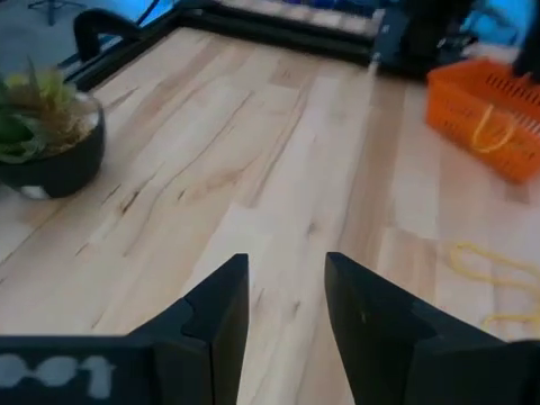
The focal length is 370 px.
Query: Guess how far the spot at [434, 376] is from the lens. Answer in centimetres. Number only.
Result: 5.5
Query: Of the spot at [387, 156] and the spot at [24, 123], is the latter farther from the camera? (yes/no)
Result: No.
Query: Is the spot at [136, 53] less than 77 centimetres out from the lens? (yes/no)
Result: Yes.
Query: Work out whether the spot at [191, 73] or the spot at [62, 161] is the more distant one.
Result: spot at [191, 73]
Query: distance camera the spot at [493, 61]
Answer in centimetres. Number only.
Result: 44.0
